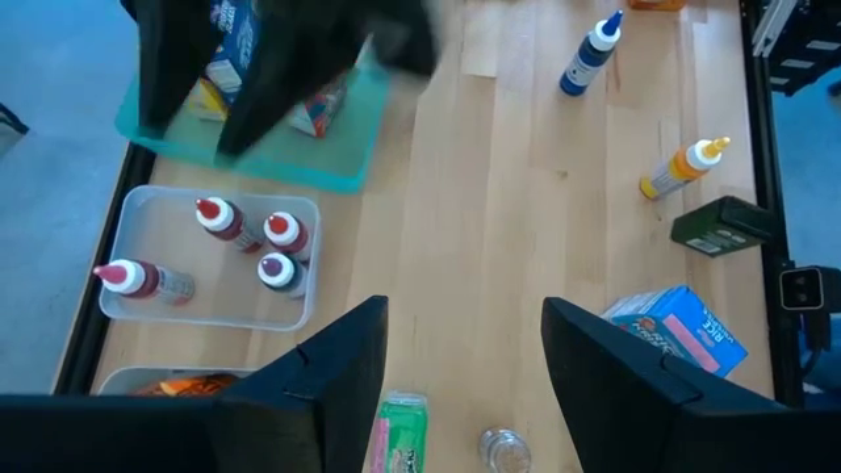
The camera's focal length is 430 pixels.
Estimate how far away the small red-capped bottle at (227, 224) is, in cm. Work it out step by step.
Actual size: about 3.2 cm
Opposite edges: (220, 238), (238, 207)
Apparent size = sqrt((238 - 220)^2 + (238 - 207)^2) = 36 px
Depth = focal length * actual size / apparent size = 430 * 3.2 / 36 = 38.2 cm
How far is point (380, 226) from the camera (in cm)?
47.6
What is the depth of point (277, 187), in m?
0.481
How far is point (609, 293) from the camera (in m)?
0.473
